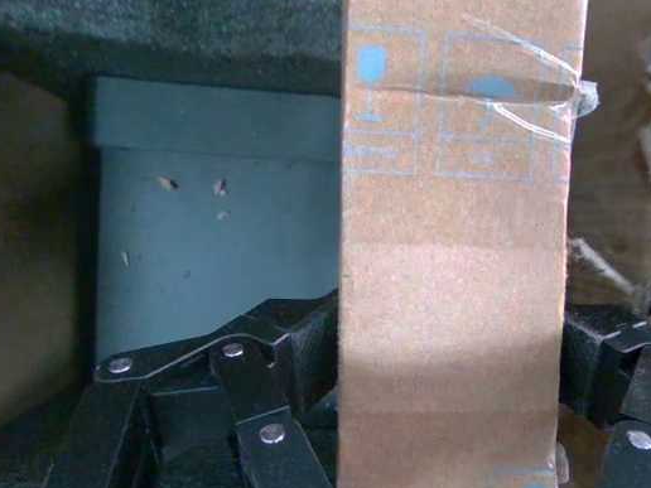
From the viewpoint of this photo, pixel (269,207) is 41.6 cm away.
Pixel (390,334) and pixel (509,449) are 3.9 cm apart.
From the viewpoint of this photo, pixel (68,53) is 32.8 cm away.
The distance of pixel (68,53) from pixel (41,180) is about 9.7 cm.
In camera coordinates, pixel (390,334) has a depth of 12.1 cm.
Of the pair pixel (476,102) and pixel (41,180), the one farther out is pixel (41,180).
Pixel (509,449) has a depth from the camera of 12.1 cm.
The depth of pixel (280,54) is 30.3 cm.
